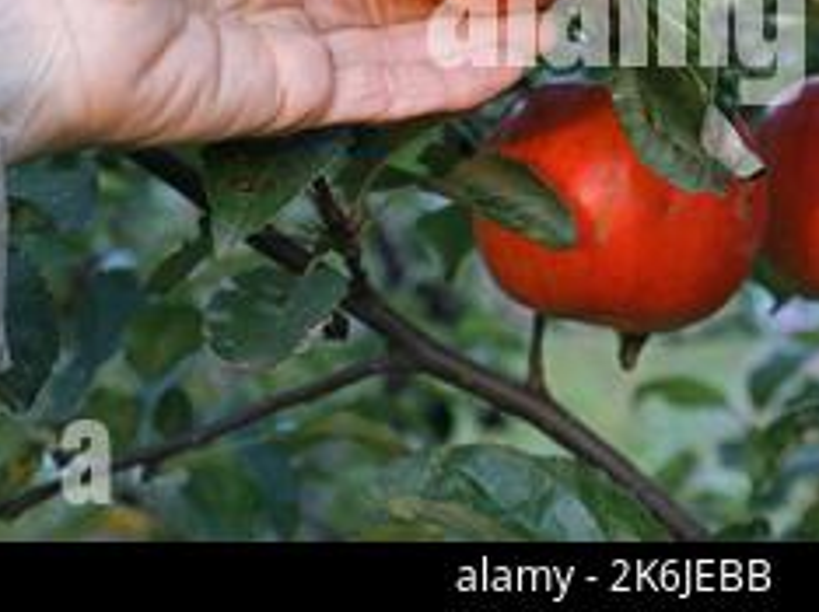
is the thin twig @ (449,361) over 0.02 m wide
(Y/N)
N.
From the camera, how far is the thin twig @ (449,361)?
102.2 cm.
